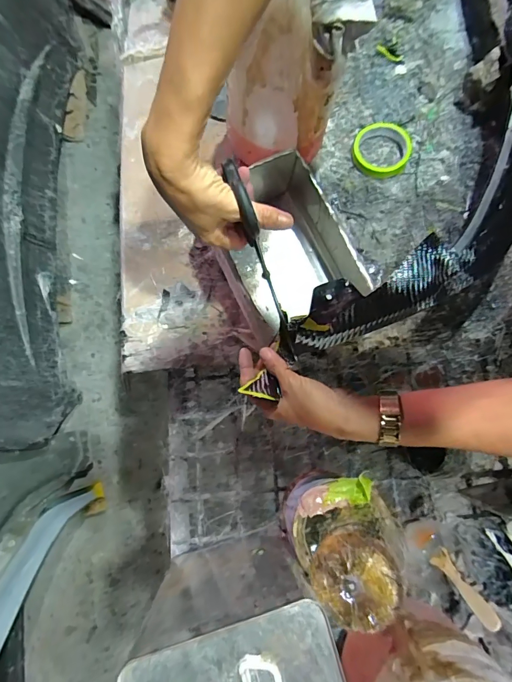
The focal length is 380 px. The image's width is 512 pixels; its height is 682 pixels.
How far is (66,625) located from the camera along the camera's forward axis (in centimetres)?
114.6

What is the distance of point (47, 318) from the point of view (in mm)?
1219

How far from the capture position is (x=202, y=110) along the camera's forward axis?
28.2 centimetres

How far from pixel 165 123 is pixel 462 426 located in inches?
14.22

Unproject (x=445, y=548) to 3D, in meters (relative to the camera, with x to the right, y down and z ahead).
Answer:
(0.250, 0.274, 0.500)

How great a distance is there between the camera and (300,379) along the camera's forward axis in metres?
0.40

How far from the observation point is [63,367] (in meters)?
1.25

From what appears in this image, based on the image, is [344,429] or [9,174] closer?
[344,429]

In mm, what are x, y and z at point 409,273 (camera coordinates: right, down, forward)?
(174, -76, 431)

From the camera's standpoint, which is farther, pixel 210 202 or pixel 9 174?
pixel 9 174

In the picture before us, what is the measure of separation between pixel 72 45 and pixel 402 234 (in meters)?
1.67

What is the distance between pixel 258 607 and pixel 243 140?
584 mm

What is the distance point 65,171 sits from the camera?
1.50m

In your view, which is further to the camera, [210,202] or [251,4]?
[210,202]

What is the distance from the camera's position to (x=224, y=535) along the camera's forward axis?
0.51 m

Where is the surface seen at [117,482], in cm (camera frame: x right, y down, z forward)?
(-45.5, 46.5, 124.0)

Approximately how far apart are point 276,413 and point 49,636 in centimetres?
126.6

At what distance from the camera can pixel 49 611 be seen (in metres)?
1.15

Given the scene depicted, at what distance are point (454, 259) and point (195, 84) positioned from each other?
0.34 metres

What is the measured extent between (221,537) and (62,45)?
1.85m

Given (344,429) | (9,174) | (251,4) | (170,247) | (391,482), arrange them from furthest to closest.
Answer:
1. (9,174)
2. (170,247)
3. (391,482)
4. (344,429)
5. (251,4)

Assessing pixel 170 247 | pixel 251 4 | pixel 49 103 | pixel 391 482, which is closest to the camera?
pixel 251 4

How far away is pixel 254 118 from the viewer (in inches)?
20.44
